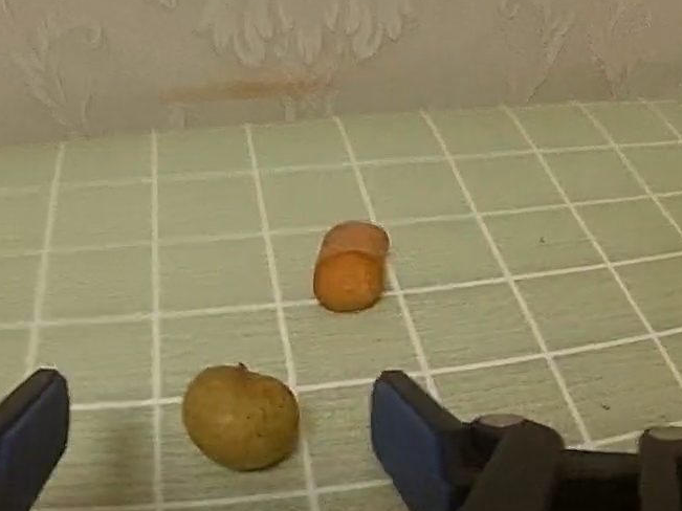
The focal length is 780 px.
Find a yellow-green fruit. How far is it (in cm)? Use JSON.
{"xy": [239, 415], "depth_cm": 17.4}
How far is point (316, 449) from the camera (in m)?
0.189
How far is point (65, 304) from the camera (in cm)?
23.9
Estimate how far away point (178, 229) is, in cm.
26.6
